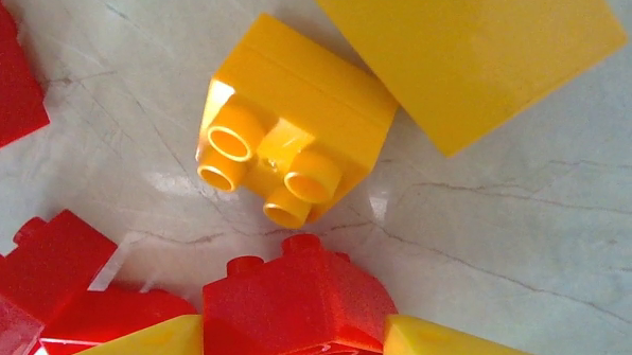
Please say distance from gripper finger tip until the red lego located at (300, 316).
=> about 11 mm
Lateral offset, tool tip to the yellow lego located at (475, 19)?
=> 28 mm to the right
